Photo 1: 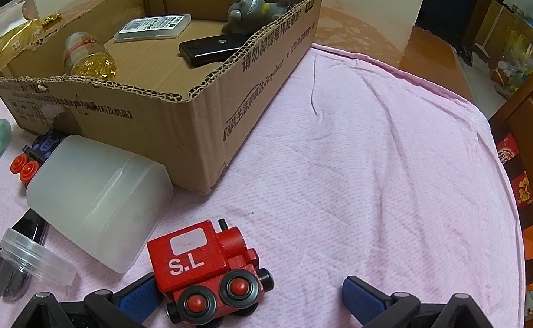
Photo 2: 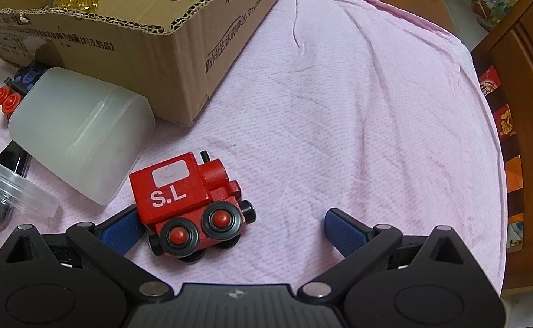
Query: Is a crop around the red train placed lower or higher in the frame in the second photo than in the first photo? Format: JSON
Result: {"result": "higher"}
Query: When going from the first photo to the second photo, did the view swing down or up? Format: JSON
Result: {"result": "down"}
